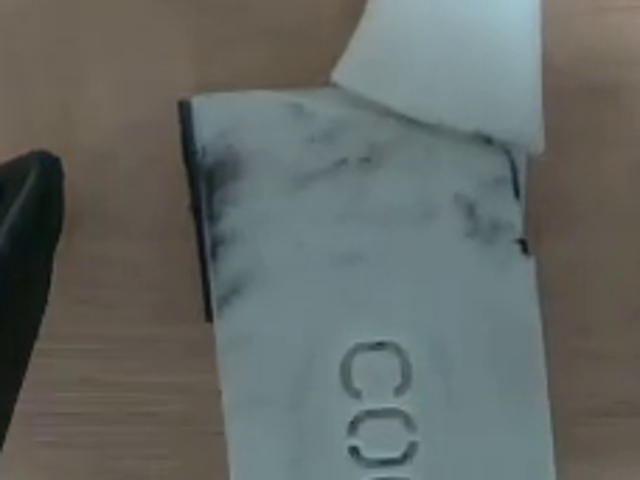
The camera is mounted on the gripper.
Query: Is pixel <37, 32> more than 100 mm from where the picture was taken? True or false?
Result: True.
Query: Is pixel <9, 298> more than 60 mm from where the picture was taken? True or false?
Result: True.
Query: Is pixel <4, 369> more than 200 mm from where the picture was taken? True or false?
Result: False.
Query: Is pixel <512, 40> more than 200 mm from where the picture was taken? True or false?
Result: False.
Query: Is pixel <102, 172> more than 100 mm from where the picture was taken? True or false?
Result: True.
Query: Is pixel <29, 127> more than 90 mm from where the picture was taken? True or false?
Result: True.
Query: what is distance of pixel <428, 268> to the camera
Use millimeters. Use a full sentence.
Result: Looking through the camera, pixel <428, 268> is about 129 mm away.
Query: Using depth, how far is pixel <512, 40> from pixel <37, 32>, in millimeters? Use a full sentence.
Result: distance from pixel <512, 40> to pixel <37, 32> is roughly 77 mm
